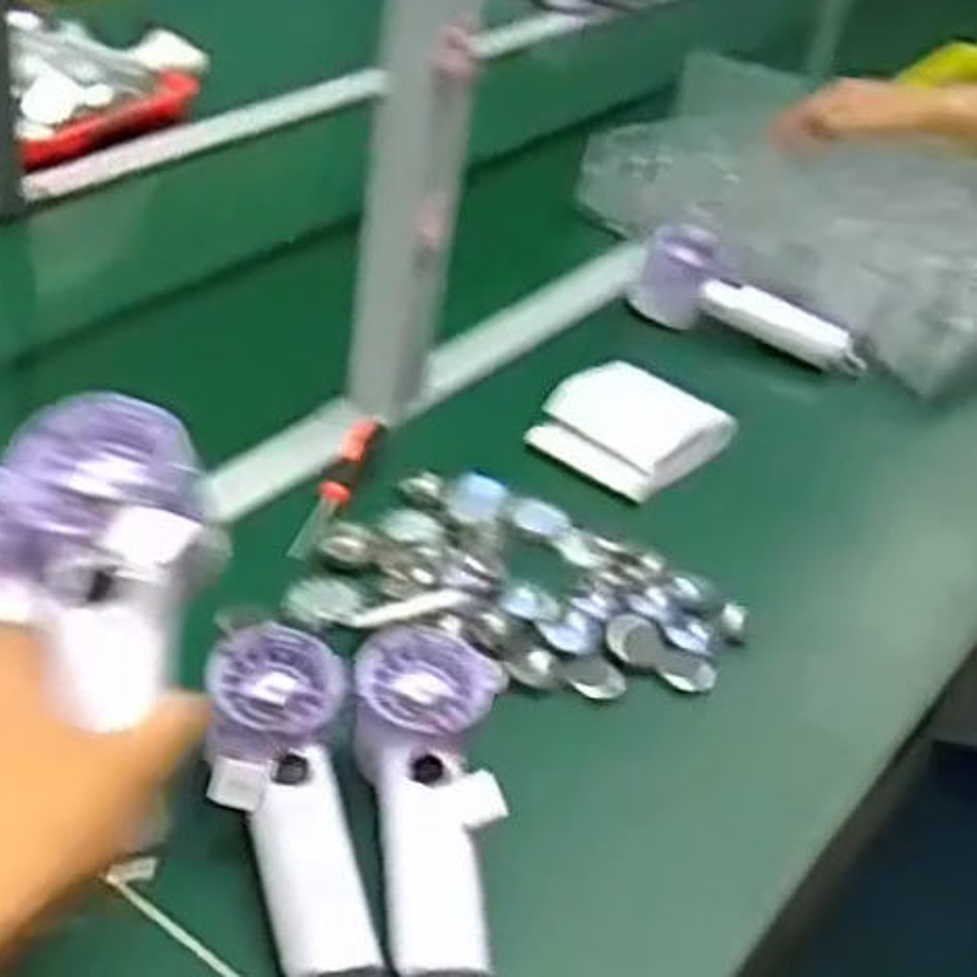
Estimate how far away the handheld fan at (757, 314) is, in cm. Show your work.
Opposite edges: (636, 273), (863, 362)
Physical span: about 19.9 cm
Span in the image = sqrt((863 - 636)^2 + (362 - 273)^2) = 244 px
Focal length: about 1290 px
Distance from the camera = focal length * physical span / span in the image = 1290 * 19.9 / 244 = 105.2 cm
